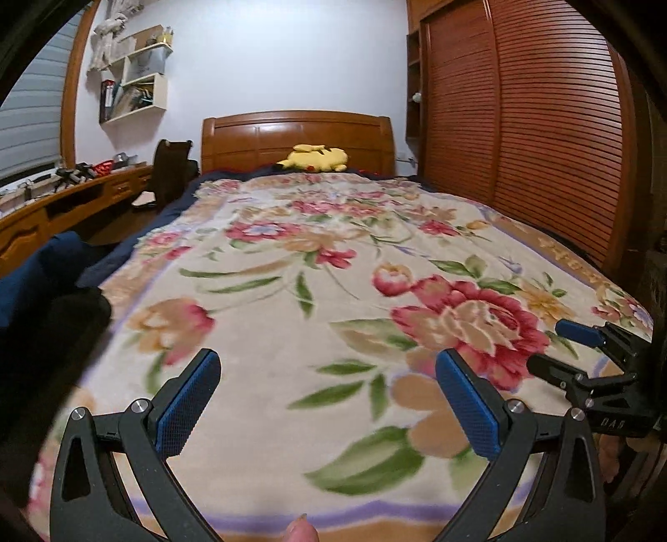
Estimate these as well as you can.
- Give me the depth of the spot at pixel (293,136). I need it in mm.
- Approximately 1542 millimetres.
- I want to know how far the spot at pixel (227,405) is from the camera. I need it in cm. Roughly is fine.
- Somewhere near 21 centimetres.
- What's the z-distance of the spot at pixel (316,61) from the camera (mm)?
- Somewhere near 1358 millimetres.
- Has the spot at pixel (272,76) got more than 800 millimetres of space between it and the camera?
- yes
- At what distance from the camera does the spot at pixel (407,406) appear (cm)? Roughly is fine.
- Close to 22 centimetres.
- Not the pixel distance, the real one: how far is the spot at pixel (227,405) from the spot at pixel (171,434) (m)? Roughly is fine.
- 0.16 metres or so.
